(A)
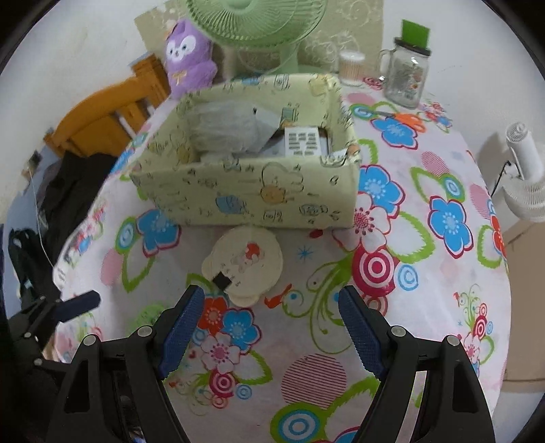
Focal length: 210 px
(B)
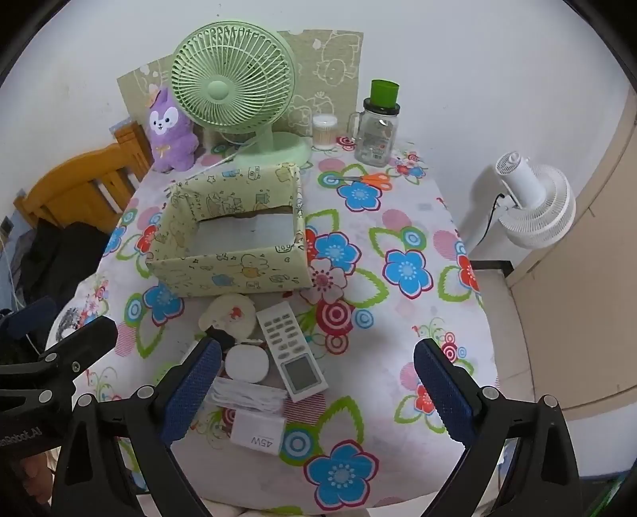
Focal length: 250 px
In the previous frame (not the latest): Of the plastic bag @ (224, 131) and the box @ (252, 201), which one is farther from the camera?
That's the plastic bag.
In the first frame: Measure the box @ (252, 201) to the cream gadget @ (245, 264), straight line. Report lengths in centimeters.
About 6.3 cm, straight-line.
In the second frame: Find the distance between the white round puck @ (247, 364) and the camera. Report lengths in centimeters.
26.8 cm or so.
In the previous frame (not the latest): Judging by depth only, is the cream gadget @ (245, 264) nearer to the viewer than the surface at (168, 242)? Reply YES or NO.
YES.
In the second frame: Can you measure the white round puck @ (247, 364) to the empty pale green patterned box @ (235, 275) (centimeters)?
10.7 cm or so.
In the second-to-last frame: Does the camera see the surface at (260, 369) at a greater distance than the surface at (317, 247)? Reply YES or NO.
NO.
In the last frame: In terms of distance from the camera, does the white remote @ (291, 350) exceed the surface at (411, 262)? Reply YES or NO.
NO.
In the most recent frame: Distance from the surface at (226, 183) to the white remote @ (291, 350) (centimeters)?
Roughly 25.2 cm in a straight line.
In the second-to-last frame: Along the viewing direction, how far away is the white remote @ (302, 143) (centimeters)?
I'd estimate 23.1 cm.
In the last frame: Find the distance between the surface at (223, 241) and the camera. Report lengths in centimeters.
About 36.9 cm from the camera.
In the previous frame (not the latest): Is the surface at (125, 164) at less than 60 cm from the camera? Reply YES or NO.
YES.
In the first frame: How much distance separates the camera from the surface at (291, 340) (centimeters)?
17.0 cm or so.
